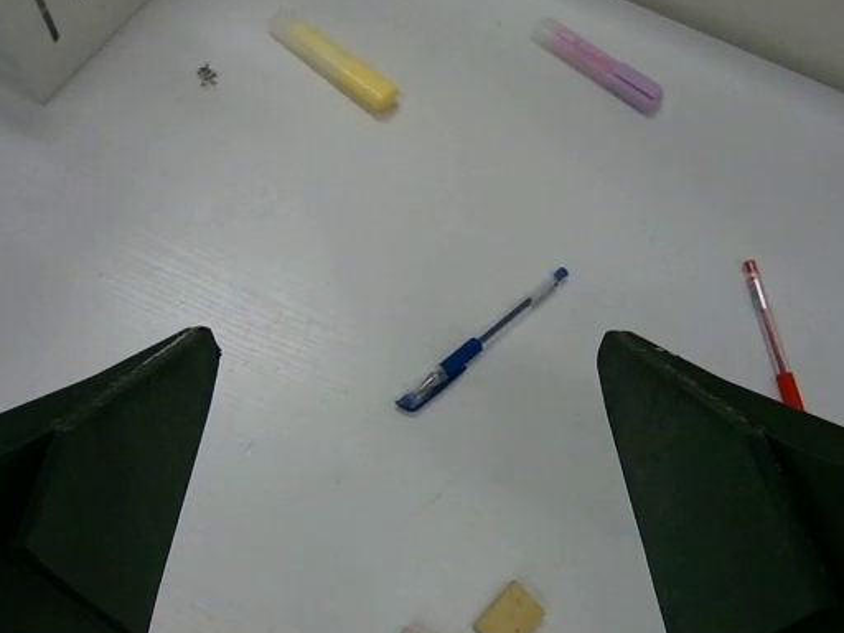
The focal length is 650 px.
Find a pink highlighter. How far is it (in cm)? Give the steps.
Pixel: (618, 78)
Edges: (538, 24), (660, 105)
Span in pixels = √((660 − 538)² + (105 − 24)²) = 146 px
True span ≈ 11.9 cm
Distance = focal length × true span ÷ span in pixels = 650 × 11.9 ÷ 146 = 53.0 cm
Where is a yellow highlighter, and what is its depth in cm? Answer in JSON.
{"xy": [360, 81], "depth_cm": 47.3}
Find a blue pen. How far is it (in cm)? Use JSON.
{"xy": [447, 371], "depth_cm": 39.7}
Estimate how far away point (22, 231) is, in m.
0.405
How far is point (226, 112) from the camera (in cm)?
46.5
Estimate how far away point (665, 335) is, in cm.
43.4
